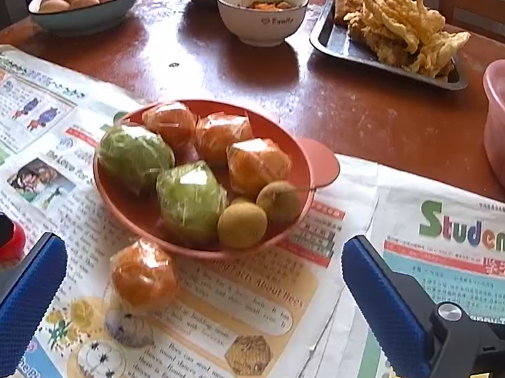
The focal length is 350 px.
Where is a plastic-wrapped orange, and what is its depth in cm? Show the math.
Location: (218, 131)
Edges: (224, 113), (224, 164)
Size in the image = 164 - 113 = 51 px
Real size: about 3.8 cm
Depth = focal length * real size / size in the image = 350 * 3.8 / 51 = 26.1 cm
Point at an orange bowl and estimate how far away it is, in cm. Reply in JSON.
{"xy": [315, 164], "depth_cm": 22.6}
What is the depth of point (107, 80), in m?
0.368
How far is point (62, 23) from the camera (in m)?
0.438
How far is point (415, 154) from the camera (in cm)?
26.4
